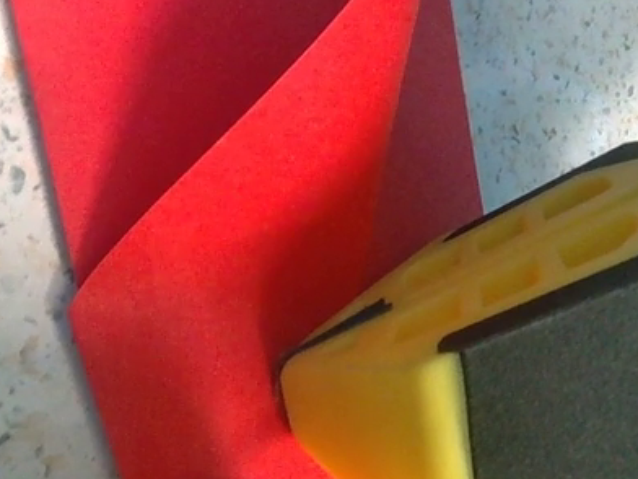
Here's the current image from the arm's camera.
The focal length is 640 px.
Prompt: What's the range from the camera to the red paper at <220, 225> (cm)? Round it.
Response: 10

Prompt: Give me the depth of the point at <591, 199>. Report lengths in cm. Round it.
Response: 9

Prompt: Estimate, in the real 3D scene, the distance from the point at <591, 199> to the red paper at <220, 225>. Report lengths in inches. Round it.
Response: 2

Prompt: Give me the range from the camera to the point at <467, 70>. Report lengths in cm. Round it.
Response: 15

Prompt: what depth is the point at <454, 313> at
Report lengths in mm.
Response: 84

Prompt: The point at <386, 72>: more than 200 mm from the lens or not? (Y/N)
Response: N

